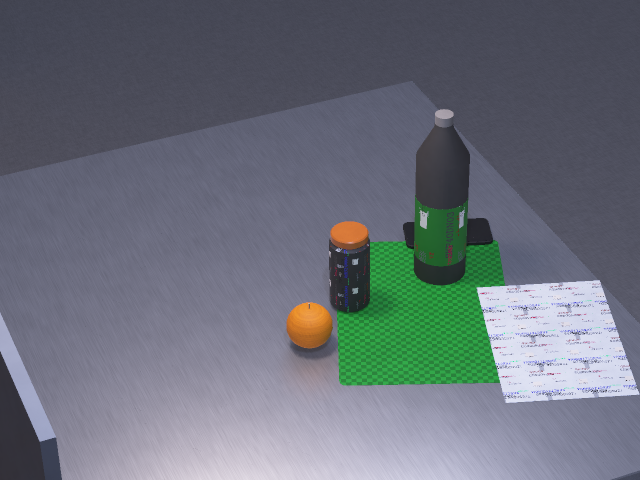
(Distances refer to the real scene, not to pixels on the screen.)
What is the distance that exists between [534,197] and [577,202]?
12.0 centimetres

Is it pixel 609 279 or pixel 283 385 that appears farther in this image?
pixel 609 279

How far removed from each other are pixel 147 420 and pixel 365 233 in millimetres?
467

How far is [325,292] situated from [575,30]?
2915 mm

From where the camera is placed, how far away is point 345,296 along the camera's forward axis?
2.838 metres

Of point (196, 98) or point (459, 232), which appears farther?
point (196, 98)

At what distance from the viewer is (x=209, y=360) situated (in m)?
2.769

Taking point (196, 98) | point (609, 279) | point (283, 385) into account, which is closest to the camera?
point (283, 385)

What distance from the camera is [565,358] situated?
2.758 metres

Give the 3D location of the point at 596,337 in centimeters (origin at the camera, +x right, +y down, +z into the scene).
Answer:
(44.8, 15.8, 280.1)

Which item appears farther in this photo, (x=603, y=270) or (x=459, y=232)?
(x=603, y=270)

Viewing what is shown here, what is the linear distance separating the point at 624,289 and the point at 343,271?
1.824m

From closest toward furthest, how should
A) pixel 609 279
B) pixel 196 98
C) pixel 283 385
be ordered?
pixel 283 385, pixel 609 279, pixel 196 98

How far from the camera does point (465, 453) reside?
258.2cm

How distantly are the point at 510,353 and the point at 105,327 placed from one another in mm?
662

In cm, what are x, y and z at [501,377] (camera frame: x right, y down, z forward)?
(28.6, 21.6, 272.3)

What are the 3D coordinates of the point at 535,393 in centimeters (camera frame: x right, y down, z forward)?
(33.5, 23.9, 269.0)

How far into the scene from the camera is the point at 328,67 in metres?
5.429

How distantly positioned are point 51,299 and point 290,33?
2.837 m

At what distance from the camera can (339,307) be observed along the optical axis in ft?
9.372

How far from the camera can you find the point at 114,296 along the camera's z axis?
291.0cm

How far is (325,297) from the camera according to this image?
9.512ft

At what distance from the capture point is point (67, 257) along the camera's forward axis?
300.3cm
